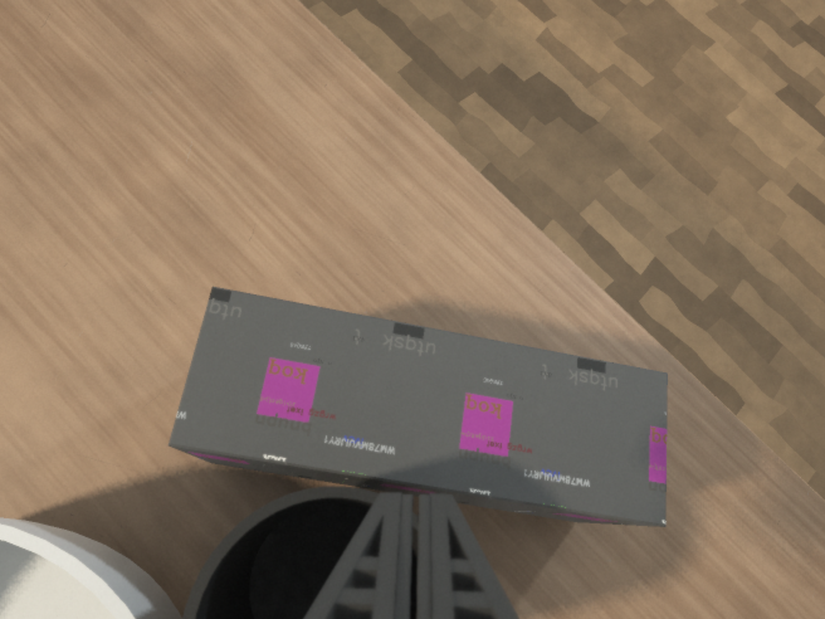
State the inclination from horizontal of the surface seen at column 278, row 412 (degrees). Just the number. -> 0
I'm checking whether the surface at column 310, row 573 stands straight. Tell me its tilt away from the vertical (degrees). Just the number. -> 90
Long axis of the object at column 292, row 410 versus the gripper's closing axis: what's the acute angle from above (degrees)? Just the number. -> 7
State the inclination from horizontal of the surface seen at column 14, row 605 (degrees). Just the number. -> 0
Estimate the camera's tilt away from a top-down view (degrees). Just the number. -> 21
